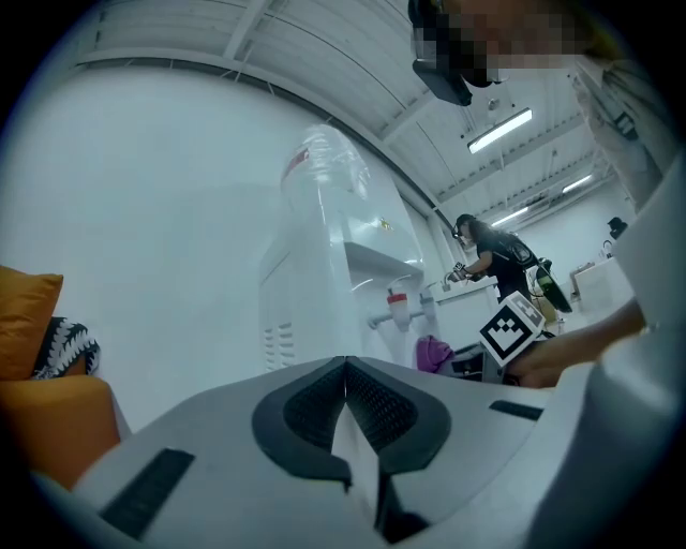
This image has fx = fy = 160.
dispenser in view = YES
